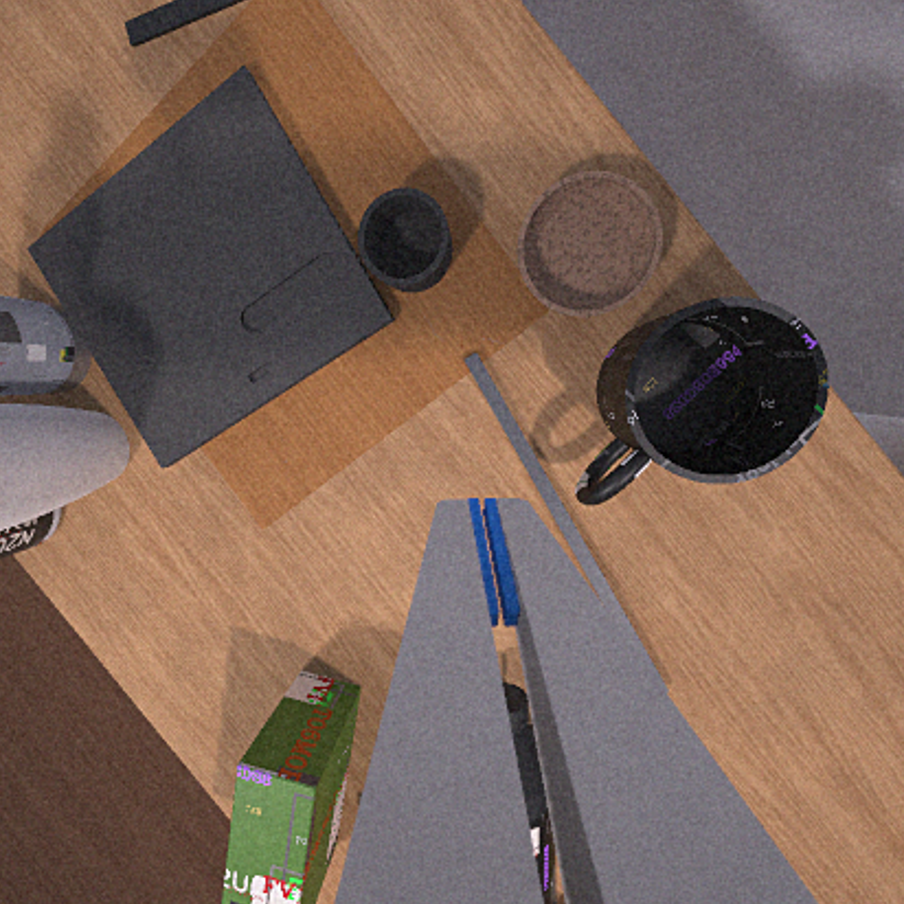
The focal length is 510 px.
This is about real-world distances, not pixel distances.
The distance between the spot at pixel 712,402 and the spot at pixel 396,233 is 20.4 cm.
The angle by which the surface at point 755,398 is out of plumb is 1°.
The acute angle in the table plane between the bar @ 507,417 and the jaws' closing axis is 60°.
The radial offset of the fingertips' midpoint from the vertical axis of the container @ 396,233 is 11.2 cm.
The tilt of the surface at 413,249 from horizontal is 0°.
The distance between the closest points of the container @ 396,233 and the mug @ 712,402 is 10.5 cm.
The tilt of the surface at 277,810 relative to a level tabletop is 0°.
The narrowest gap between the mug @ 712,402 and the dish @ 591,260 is 1.5 cm.
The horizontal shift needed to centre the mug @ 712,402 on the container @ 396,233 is 17.0 cm.
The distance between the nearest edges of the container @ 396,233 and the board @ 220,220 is 0.6 cm.
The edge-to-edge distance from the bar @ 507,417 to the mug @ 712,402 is 2.3 cm.
